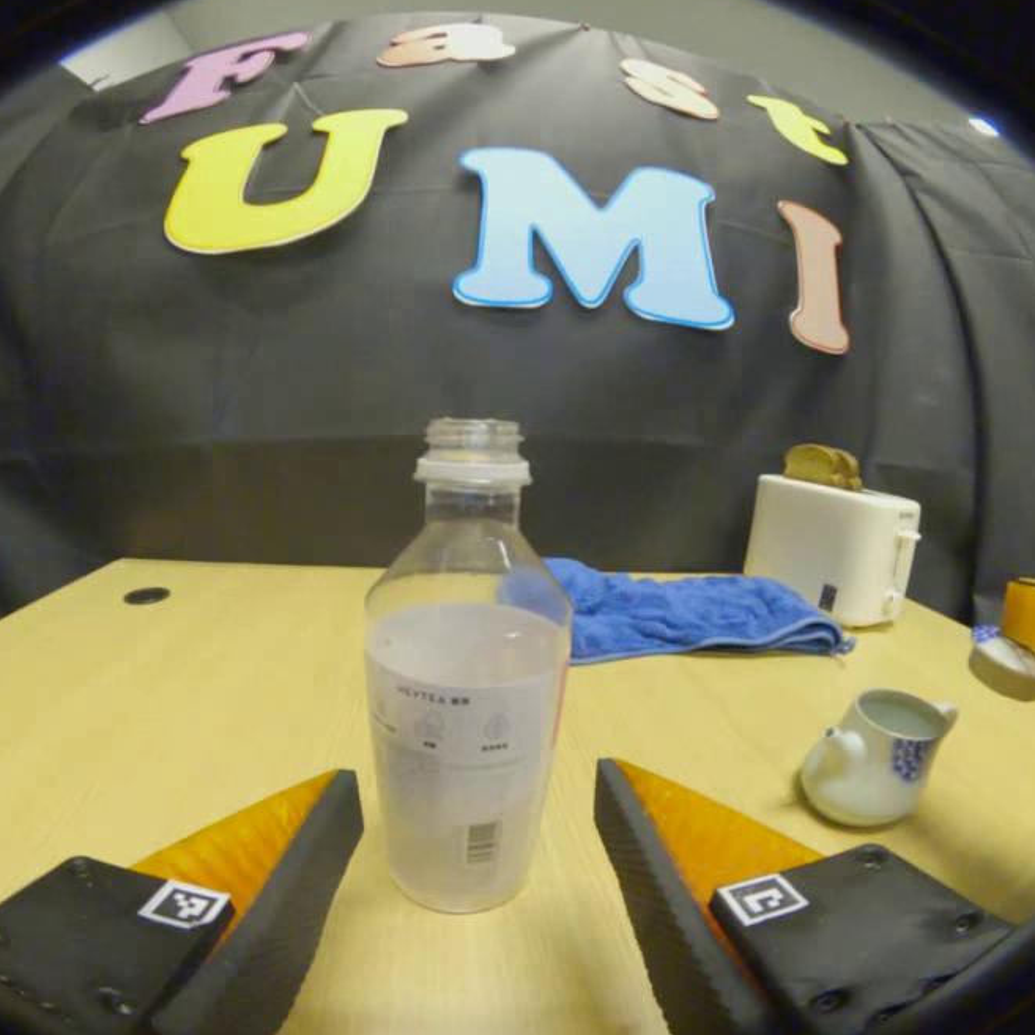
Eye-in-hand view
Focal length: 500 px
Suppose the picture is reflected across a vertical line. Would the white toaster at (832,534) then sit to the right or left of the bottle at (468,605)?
Left
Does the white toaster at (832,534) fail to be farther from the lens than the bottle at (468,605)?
No
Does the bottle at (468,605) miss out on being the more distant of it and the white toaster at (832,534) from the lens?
Yes
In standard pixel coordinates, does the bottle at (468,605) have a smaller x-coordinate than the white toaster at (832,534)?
Yes
